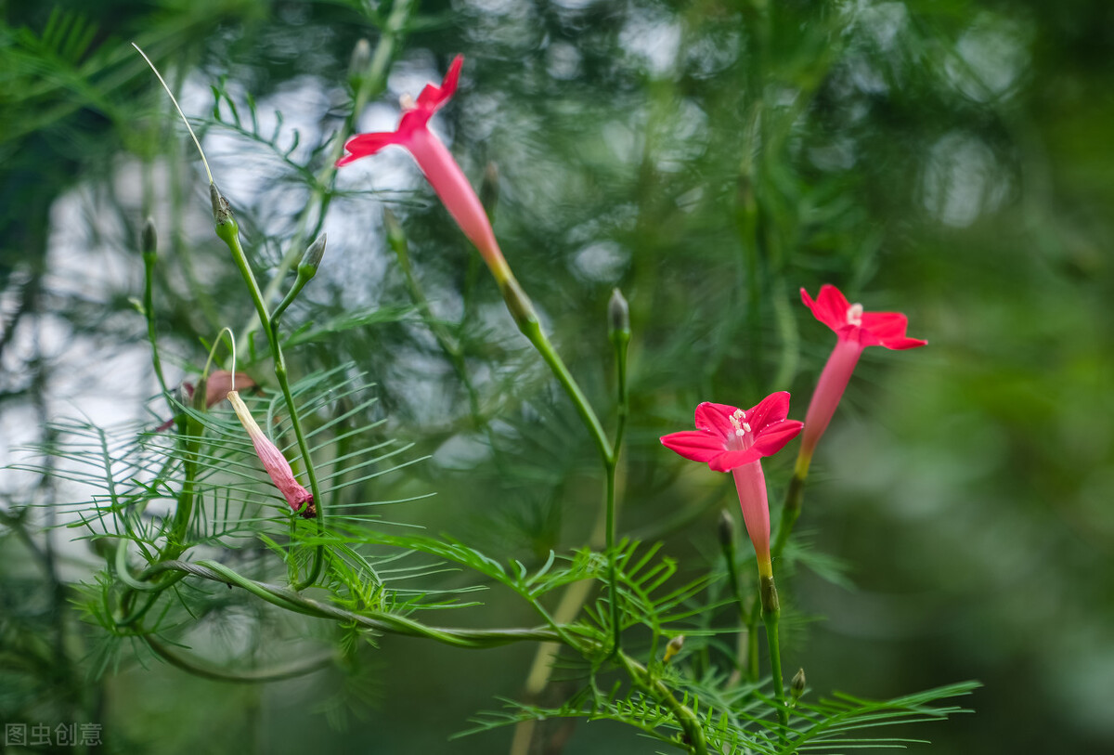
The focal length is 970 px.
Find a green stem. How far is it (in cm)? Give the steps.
Location: (360, 617)
Edges: (143, 574), (584, 650)
Size in pixels = √((584 - 143)² + (650 - 574)²) = 448 px
Physical size ≈ 6.1 cm
Distance = focal length · physical size / size in pixels = 970 · 6.1 / 448 = 13.2 cm
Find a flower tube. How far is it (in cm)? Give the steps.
Location: (843, 357)
Edges: (795, 476), (861, 305)
Size in pixels = √((861 - 795)² + (476 - 305)²) = 183 px
Physical size ≈ 3.0 cm
Distance = focal length · physical size / size in pixels = 970 · 3.0 / 183 = 15.9 cm
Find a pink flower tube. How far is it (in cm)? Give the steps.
Location: (436, 166)
Edges: (403, 101), (506, 279)
Size in pixels = √((506 - 403)² + (279 - 101)²) = 206 px
Physical size ≈ 3.1 cm
Distance = focal length · physical size / size in pixels = 970 · 3.1 / 206 = 14.6 cm
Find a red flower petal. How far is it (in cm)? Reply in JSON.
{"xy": [694, 445], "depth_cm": 13.5}
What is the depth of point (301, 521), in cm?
13.0
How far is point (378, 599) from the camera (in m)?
0.137
